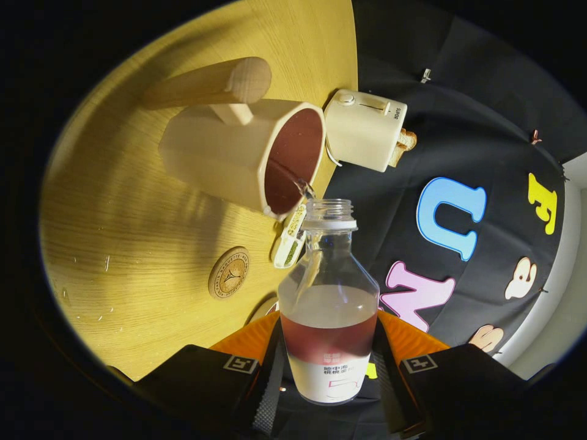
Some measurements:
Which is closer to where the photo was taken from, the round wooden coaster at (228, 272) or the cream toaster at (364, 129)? It's the round wooden coaster.
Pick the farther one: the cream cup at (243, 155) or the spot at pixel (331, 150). It would be the spot at pixel (331, 150).
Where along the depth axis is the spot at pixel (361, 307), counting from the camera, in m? Estimated at 0.091 metres.
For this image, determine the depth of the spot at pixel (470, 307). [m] 0.501 metres or so.
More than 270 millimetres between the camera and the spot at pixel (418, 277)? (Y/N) Y
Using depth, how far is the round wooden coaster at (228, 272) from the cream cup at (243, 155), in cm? Approximately 21.7 centimetres.
